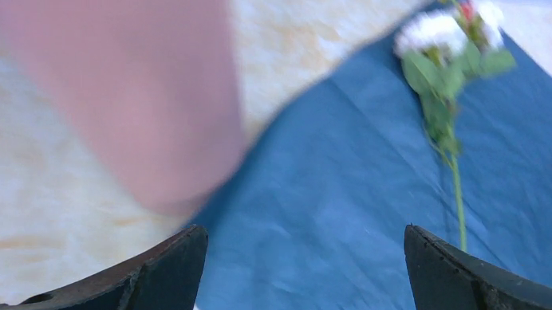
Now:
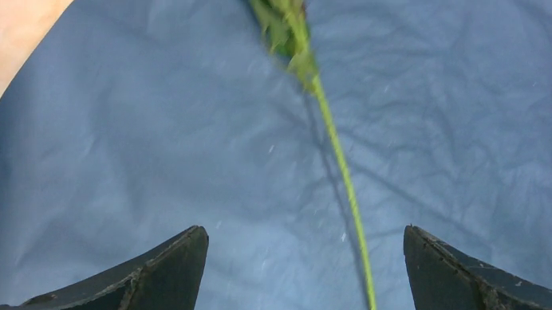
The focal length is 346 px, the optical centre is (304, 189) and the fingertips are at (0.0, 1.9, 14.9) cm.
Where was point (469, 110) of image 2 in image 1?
out of view
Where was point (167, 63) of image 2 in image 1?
[362, 123]
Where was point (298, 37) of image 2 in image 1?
[448, 129]
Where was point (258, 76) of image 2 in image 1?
[415, 147]
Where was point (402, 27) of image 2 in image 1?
[511, 148]
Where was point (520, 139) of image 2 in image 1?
out of view
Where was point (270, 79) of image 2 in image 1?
[422, 150]
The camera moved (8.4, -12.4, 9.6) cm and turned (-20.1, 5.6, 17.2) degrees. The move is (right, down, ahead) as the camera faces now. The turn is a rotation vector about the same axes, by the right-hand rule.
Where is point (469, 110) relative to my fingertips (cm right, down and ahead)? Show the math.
In image 1: out of view, so can't triangulate
Depth by eye ≈ 30.5 cm
Right of the camera ≈ 14.7 cm
Down from the camera ≈ -7.1 cm
From the fingertips = (right, down, depth) - fingertips = (14.7, -7.1, 30.5) - (0.0, 1.9, 14.9) = (14.7, -9.0, 15.6) cm
Would the fingertips close on that exact spot? no
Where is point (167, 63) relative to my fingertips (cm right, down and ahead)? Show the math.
In image 1: (362, 123)
Lens distortion: small
With the camera's turn undone = (362, 123) rotated by (20.1, -5.6, -17.2) degrees = (289, -27)
Shift in x = 289 - 167 = 122 px
Pixels from centre = 289 - 304 = -15 px
Depth = (focal length · move right - pixels from centre · move ahead) / shift = (346 · 8.4 - (-15) · 9.6) / 122 = (2906.4 - (-144)) / 122 = 3050.4 / 122 = 25.0 cm
Right of the camera = (x - centre x) · depth / focal length = (167 - 304) · 25.0 / 346 = -9.9 cm
Down from the camera = (y - centre y) · depth / focal length = (63 - 189) · 25.0 / 346 = -9.1 cm
From the fingertips = (right, down, depth) - fingertips = (-9.9, -9.1, 25.0) - (0.0, 1.9, 14.9) = (-9.9, -11.0, 10.1) cm
Would the fingertips close on that exact spot? no
